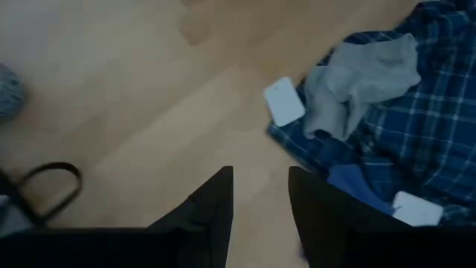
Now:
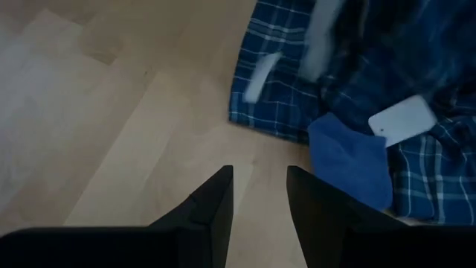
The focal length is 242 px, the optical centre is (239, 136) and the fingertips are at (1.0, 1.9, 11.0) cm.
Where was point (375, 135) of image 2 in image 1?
[392, 206]
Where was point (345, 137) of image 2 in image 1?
[358, 188]
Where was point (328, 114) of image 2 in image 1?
[354, 165]
